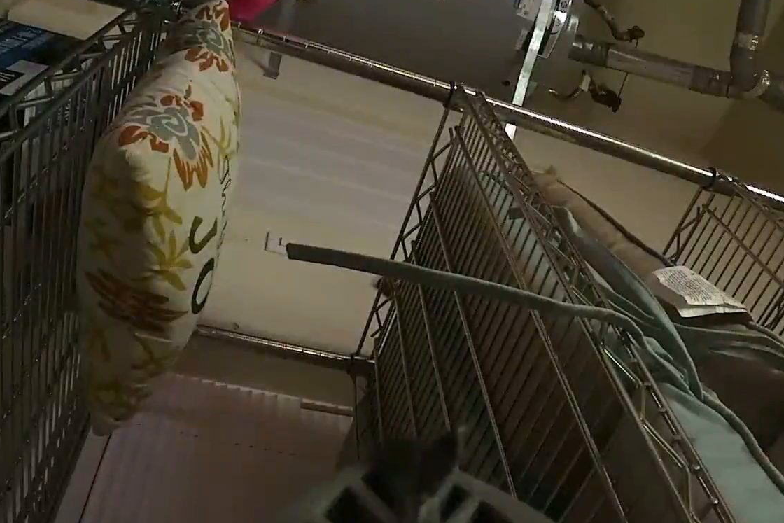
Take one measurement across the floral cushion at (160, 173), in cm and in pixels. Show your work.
True span ≈ 40.2 cm
Endpoints: (120, 424), (186, 13)
Span in pixels = √((186 − 120)² + (424 − 13)²) = 416 px
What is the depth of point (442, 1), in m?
2.280
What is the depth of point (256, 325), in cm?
112.6
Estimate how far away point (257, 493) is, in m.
0.954
